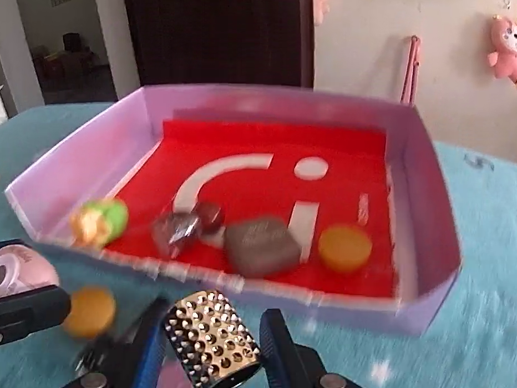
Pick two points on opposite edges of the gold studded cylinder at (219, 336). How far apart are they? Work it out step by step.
Actual span ≈ 2.3 cm
Endpoints: (178, 360), (243, 324)
Span in pixels = √((243 - 178)² + (360 - 324)²) = 74 px
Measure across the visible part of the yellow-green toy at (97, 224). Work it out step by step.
Actual span ≈ 4.4 cm
Endpoints: (70, 229), (127, 219)
Span in pixels = √((127 - 70)² + (229 - 219)²) = 58 px
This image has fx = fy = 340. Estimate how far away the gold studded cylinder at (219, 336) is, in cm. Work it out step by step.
Depth = focal length · actual span / span in pixels = 340 · 2.3 / 74 = 10.6 cm
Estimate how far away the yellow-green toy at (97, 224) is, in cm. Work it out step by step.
Depth = focal length · actual span / span in pixels = 340 · 4.4 / 58 = 25.8 cm
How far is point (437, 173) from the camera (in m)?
0.19
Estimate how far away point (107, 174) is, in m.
0.35
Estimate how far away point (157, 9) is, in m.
1.07
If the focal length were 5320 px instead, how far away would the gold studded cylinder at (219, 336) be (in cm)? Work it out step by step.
Depth = focal length · actual span / span in pixels = 5320 · 2.3 / 74 = 165.4 cm
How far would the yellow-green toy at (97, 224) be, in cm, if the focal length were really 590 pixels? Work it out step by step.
Depth = focal length · actual span / span in pixels = 590 · 4.4 / 58 = 44.8 cm
